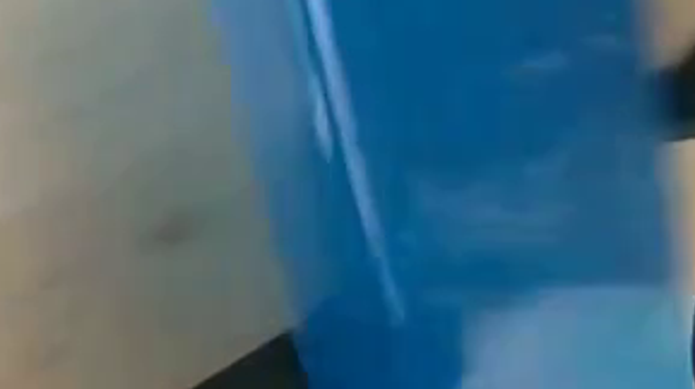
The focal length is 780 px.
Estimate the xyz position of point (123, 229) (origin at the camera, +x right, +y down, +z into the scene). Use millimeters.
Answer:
(-30, 5, 109)

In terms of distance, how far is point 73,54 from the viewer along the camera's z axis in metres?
0.106

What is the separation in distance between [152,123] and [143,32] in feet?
0.042

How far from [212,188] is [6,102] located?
31 millimetres

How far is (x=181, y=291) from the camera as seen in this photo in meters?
0.115

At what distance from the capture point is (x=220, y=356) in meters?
0.119

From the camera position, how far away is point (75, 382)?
4.13 inches

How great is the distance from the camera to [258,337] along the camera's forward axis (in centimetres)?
12.3

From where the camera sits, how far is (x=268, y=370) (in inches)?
3.19

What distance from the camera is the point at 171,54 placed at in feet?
0.376

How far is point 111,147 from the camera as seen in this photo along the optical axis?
0.356 feet

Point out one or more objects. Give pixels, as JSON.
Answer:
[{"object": "case", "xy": [472, 238]}]

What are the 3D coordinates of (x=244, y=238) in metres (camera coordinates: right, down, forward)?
(-0.015, 0.007, 0.122)
